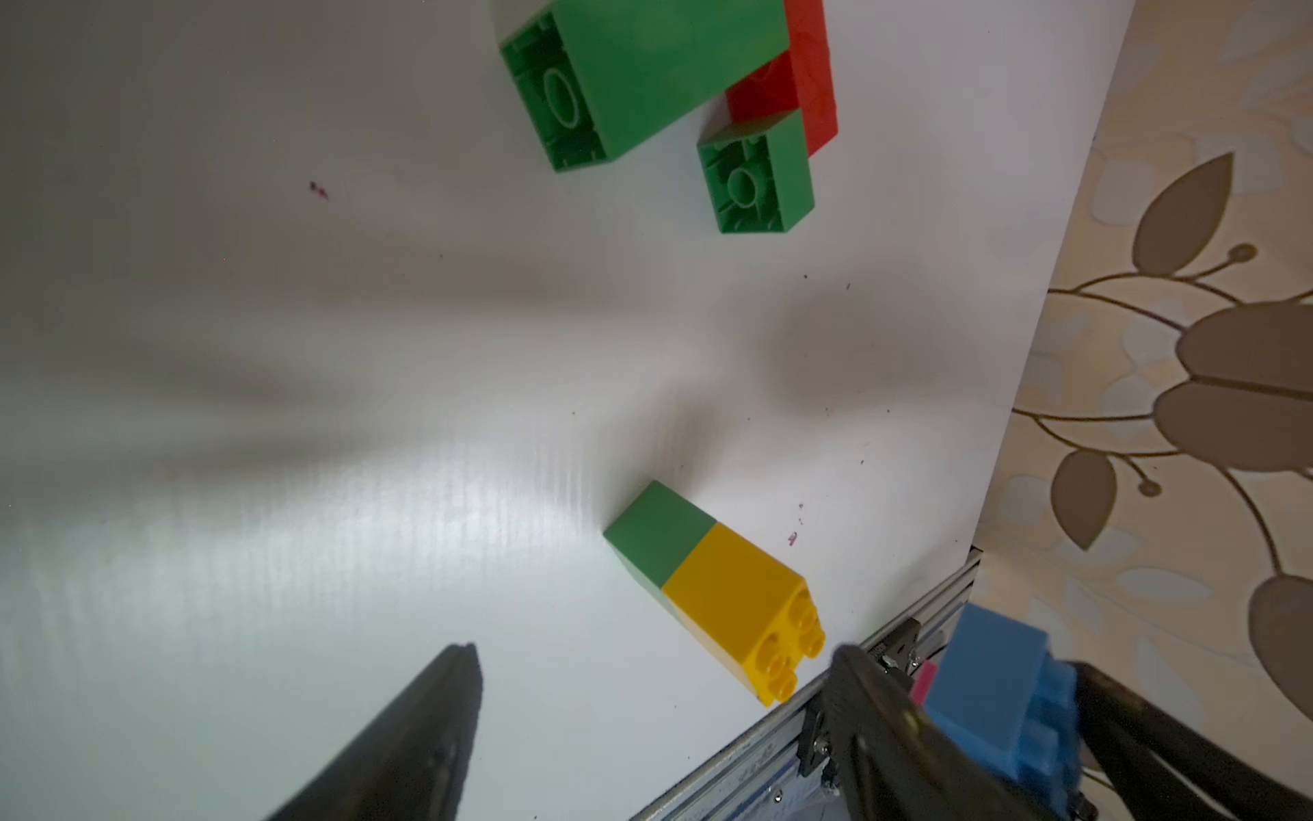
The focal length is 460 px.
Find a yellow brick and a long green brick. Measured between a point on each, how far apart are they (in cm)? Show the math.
Yellow brick: pixel (740, 600), depth ≈ 14.4 cm
Long green brick: pixel (613, 66), depth ≈ 10.8 cm
Offset in the image plane ≈ 13.7 cm
Depth offset = 14.4 - 10.8 = 3.6 cm
Straight-line distance = √(offset in the image plane² + depth offset²) = √(13.7² + 3.6²) = 14.2 cm
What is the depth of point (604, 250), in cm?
15.3
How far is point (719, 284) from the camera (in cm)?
18.9
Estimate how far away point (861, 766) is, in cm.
8.1
